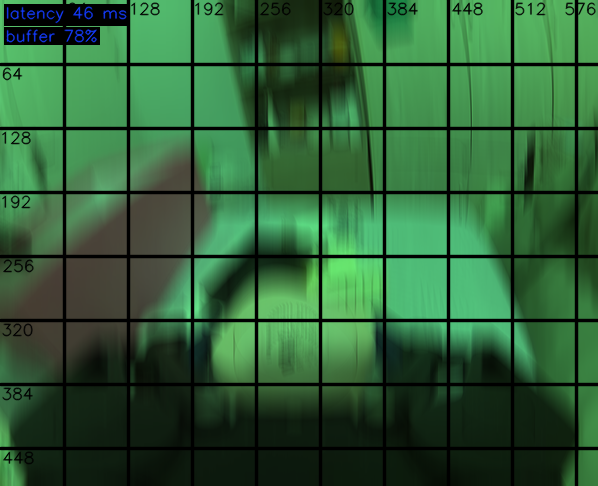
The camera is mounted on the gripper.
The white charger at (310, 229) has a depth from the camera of 27.4 cm.
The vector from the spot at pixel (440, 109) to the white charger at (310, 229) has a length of 90.8 cm.
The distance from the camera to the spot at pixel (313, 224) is 27.6 cm.
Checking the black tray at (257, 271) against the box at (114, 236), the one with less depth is the box.
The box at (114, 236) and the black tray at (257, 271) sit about 12.3 cm from each other.
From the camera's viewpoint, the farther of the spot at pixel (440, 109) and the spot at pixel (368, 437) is the spot at pixel (440, 109).
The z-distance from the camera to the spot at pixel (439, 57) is 76.9 cm.
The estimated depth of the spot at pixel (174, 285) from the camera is 26.8 cm.
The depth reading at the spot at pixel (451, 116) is 87.5 cm.
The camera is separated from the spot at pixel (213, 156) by 162.1 cm.
